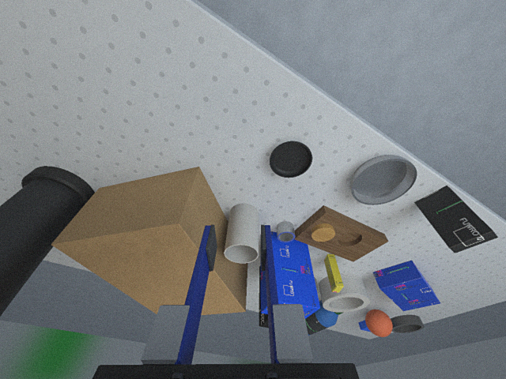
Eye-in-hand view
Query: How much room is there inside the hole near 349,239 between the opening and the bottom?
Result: 9mm.
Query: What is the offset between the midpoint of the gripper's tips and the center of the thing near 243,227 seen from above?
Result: 144mm.
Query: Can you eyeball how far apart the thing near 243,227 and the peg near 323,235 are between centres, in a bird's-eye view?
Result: 134mm.
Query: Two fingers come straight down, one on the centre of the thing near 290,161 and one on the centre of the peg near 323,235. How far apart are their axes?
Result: 152mm.
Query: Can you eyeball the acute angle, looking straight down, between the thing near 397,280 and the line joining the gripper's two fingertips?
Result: 49 deg.
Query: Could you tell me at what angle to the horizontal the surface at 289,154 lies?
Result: 0 deg.
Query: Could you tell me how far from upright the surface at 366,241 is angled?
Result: 89 deg.
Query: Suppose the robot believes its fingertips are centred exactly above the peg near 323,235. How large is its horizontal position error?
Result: 208mm.
